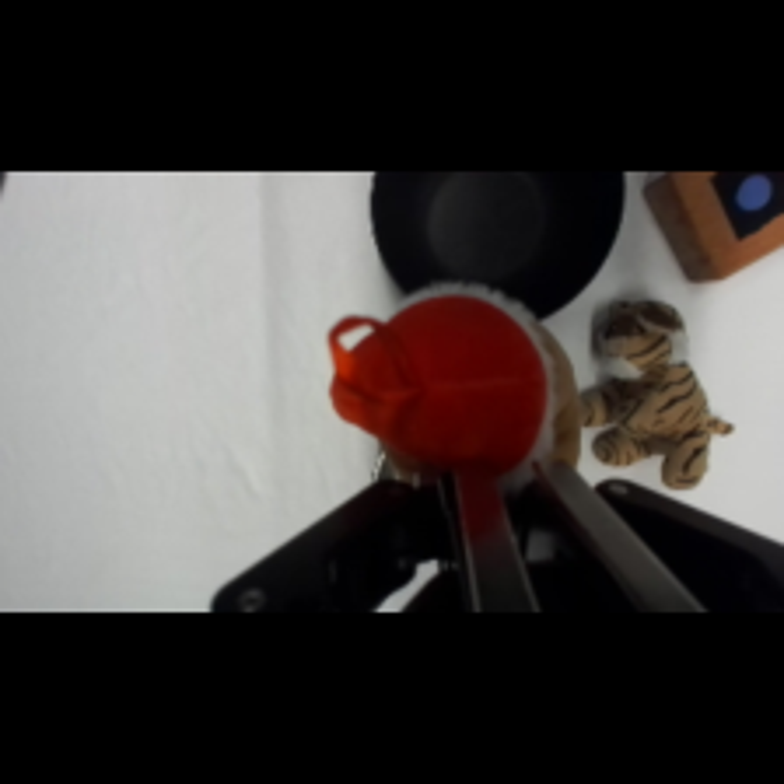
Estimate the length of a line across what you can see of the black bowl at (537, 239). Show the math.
True size ≈ 16.6 cm
Edges: (379, 245), (610, 245)
Apparent size = 610 - 379 = 231 px
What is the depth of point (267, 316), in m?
0.390
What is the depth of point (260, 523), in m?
0.427
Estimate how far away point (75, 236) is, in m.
0.394
